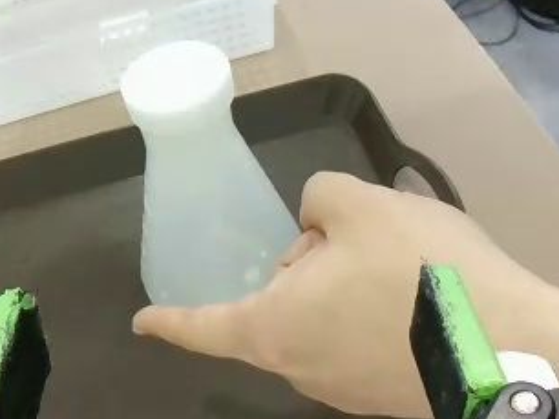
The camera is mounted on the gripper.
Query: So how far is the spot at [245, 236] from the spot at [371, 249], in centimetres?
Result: I'd say 12.7 centimetres.
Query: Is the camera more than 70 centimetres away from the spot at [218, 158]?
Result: No
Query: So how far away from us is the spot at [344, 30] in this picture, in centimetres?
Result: About 58.2 centimetres from the camera.
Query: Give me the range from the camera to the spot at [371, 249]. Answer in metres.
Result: Maybe 0.236 metres.
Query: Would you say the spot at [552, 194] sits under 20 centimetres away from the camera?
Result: No
